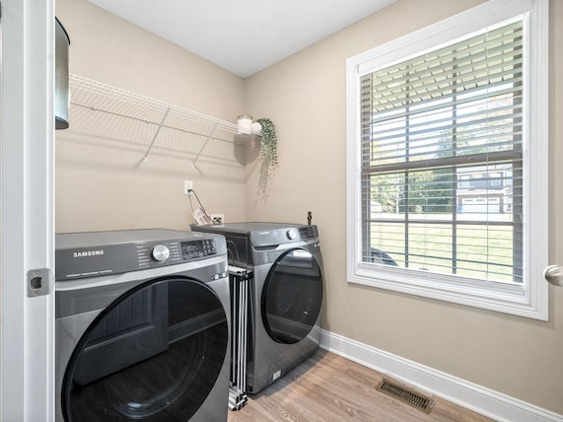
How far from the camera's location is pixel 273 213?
241 cm

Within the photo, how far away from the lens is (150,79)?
6.31 ft

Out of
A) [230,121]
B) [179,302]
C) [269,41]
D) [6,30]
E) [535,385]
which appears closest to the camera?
[6,30]

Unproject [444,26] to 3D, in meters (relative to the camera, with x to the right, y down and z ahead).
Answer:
(0.93, -1.06, 1.54)

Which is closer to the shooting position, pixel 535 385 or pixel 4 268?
pixel 4 268

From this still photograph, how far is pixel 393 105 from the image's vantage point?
1801 mm

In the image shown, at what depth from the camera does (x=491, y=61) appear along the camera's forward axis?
4.77 ft

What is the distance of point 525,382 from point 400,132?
1493 millimetres

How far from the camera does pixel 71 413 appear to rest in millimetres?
781

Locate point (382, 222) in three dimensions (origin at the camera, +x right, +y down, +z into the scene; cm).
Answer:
(70, 8, 186)

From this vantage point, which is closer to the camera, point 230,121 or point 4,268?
point 4,268

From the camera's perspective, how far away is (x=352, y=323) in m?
1.93

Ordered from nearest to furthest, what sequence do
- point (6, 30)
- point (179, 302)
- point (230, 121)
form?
1. point (6, 30)
2. point (179, 302)
3. point (230, 121)

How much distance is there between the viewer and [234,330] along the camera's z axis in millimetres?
1465

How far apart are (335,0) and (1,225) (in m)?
2.01

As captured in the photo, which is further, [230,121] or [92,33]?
[230,121]

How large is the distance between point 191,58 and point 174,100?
1.42ft

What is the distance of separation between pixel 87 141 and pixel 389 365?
2425mm

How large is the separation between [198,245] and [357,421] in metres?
1.21

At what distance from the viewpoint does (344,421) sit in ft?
4.45

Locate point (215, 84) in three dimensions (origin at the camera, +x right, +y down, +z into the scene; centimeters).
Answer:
(-60, -114, 237)

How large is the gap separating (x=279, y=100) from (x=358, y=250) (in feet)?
4.81

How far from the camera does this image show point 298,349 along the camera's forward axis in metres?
1.78
